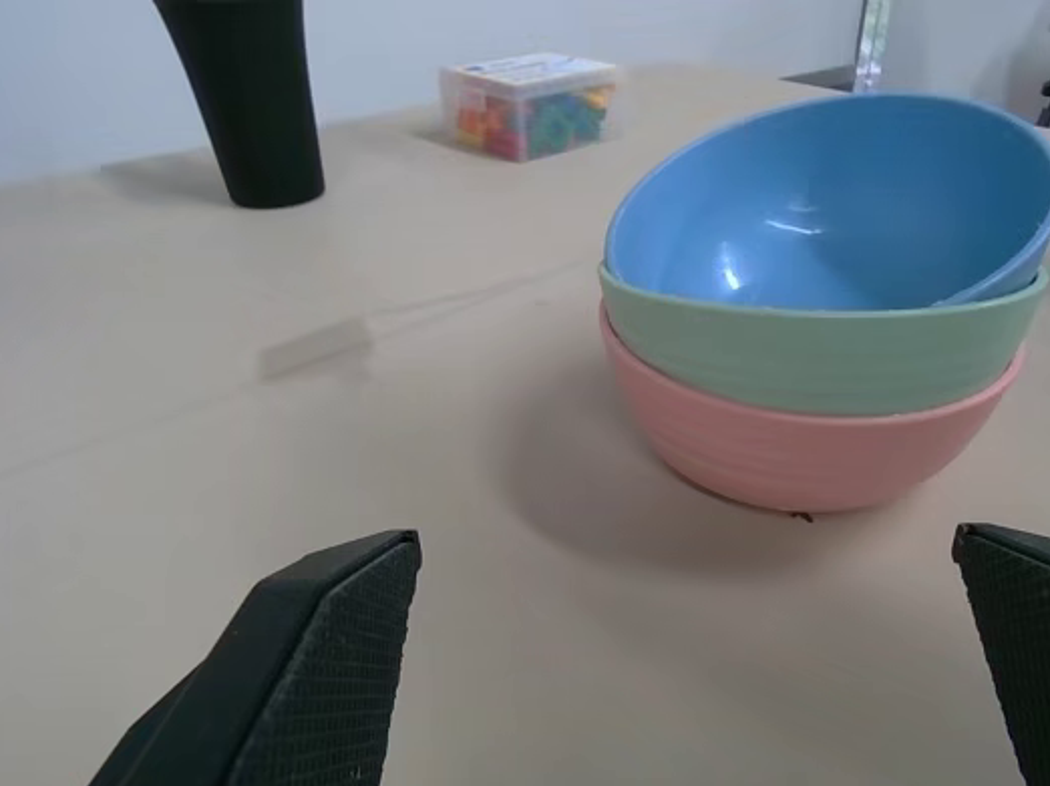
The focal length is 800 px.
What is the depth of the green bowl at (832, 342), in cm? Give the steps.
Actual size ≈ 10.4 cm
Edges: (622, 341), (1020, 343)
Size in pixels = √((1020 - 622)² + (343 - 341)²) = 398 px
Distance from the camera = focal length × actual size / size in pixels = 800 × 10.4 / 398 = 20.9 cm
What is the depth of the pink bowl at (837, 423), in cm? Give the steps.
Actual size ≈ 9.8 cm
Edges: (628, 401), (972, 438)
Size in pixels = √((972 - 628)² + (438 - 401)²) = 346 px
Distance from the camera = focal length × actual size / size in pixels = 800 × 9.8 / 346 = 22.7 cm
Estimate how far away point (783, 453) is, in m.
0.21
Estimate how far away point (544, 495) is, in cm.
26.9
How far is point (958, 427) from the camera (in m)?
0.21
